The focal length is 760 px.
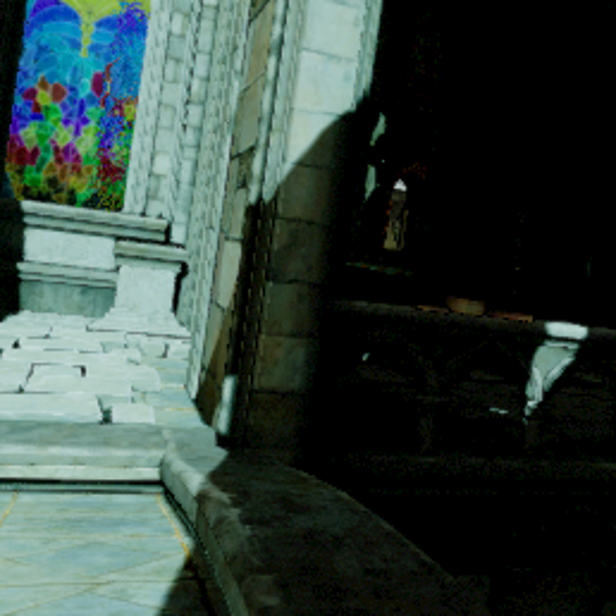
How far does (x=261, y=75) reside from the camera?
255 inches

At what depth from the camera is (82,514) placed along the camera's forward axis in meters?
5.00

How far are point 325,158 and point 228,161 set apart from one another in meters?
2.11

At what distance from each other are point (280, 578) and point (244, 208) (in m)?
4.19

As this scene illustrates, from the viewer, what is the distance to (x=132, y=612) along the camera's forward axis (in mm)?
3225

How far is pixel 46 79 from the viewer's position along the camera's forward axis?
18.6 meters

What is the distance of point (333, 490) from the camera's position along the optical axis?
164 inches

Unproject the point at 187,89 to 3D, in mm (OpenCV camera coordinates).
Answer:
(-1696, -3226, 11267)

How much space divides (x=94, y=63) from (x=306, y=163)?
14778mm

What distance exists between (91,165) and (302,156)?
14.5 meters

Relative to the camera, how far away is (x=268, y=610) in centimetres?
250

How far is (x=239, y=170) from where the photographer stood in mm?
7002

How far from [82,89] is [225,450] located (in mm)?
15022

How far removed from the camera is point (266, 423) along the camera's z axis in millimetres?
5920

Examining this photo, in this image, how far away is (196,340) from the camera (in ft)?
26.1

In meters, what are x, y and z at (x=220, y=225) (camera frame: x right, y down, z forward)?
(-0.82, -0.85, 7.71)

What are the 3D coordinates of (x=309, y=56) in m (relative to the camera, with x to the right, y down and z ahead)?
(0.03, -1.91, 5.65)

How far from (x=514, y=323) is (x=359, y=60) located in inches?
101
